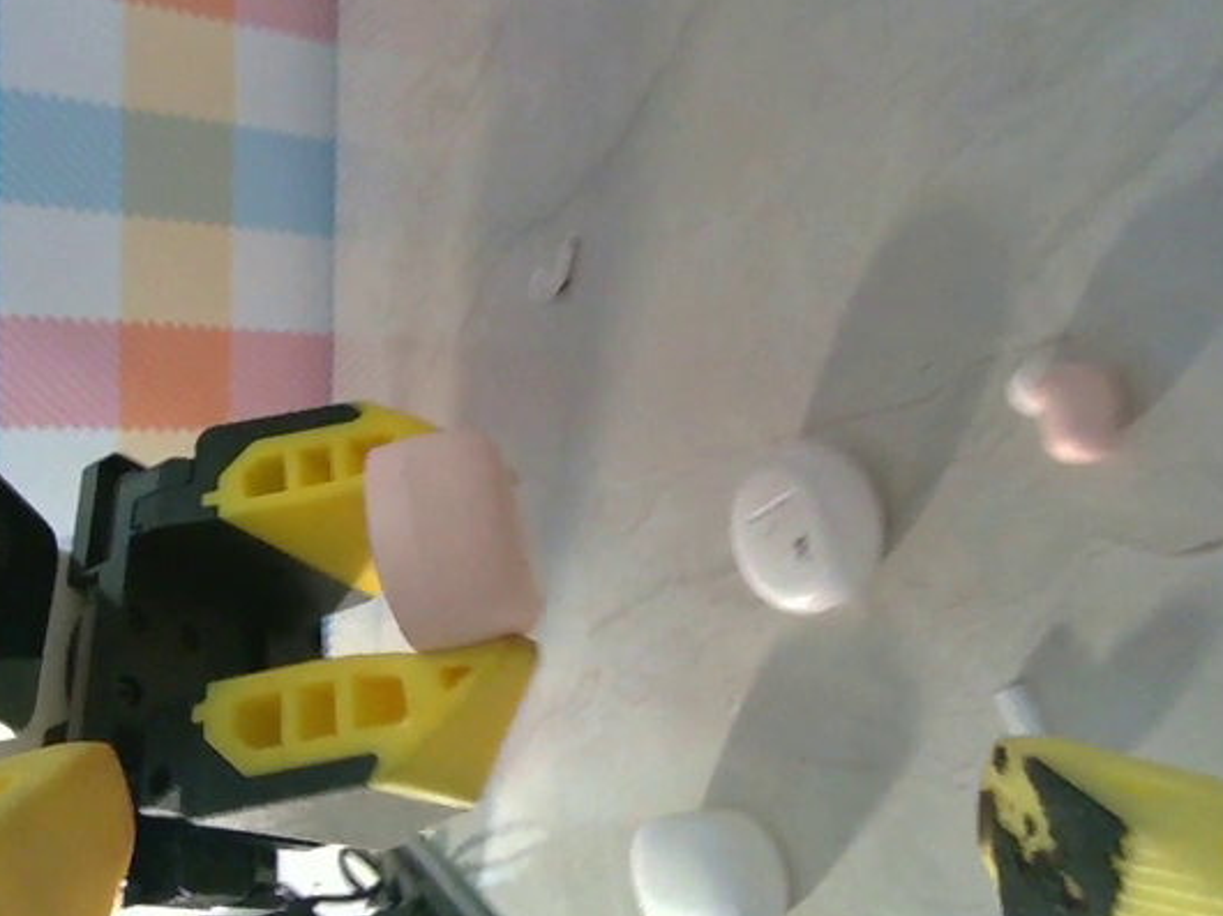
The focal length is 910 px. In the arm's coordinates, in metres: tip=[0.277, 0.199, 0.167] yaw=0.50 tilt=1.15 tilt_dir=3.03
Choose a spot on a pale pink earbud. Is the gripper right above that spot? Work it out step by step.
Pale pink earbud: pixel (1078, 398)
Going straight down, the gripper lands: right of the picture
Gap right in the picture ~ -0.030 m
Gap up in the picture ~ 0.053 m
Picture right, in the arm's axes = (cos(yaw), sin(yaw)) = (cos(0.50), sin(0.50)) = (0.878, 0.479)
Picture up, in the arm's axes = (-sin(yaw), cos(yaw)) = (-0.479, 0.878)
Move = gap right * picture right + gap up * picture up = -0.030 * (0.878, 0.479) + 0.053 * (-0.479, 0.878) = (-0.052, 0.032) m
Target = tip + move = (0.277, 0.199) + (-0.052, 0.032) = (0.225, 0.231) m
Length of the move = sqrt((-0.052)**2 + 0.032**2) = 0.061 m
Lined up (within 0.02 m)? 0.061 >= 0.02, so no
